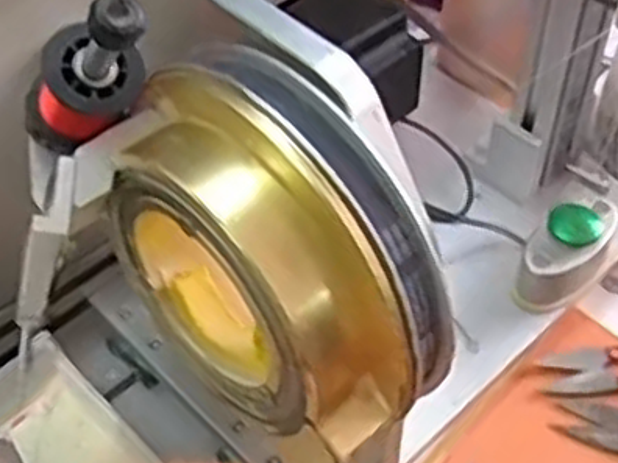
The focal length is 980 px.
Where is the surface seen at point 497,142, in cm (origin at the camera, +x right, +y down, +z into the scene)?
(9.2, -4.4, 47.5)

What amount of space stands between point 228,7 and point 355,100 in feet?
0.155

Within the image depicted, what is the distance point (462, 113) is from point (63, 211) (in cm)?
30.9

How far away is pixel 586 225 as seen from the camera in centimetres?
42.3

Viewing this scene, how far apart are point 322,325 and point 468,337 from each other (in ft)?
0.609

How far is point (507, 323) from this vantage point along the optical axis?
1.416 ft

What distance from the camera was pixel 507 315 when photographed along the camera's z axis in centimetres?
43.3

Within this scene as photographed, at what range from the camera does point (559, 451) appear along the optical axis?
0.410 m

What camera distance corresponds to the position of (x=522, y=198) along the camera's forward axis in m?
0.478

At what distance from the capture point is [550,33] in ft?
1.342

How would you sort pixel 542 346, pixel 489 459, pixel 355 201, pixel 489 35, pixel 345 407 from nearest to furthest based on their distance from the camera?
pixel 355 201, pixel 345 407, pixel 489 459, pixel 542 346, pixel 489 35

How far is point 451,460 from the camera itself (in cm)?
40.7

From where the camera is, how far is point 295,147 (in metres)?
0.240

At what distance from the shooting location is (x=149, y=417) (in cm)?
40.8

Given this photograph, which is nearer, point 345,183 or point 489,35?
point 345,183

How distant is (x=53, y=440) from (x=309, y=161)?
20.7 centimetres

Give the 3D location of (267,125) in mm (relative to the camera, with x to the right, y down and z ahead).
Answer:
(-10, -27, 244)

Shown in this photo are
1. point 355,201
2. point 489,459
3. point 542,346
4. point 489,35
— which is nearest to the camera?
point 355,201

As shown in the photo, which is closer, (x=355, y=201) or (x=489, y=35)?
(x=355, y=201)

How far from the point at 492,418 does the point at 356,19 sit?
17.9cm

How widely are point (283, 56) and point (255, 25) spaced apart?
15 mm

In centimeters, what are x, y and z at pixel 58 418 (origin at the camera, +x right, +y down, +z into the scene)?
(-9.9, 7.4, 39.4)
